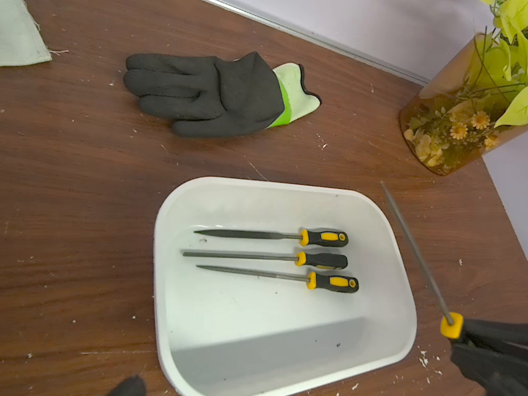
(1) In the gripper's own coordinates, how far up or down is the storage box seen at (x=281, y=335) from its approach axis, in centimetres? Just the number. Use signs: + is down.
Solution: 17.8
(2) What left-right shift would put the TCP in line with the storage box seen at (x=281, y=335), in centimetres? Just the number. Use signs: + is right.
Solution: -2.9
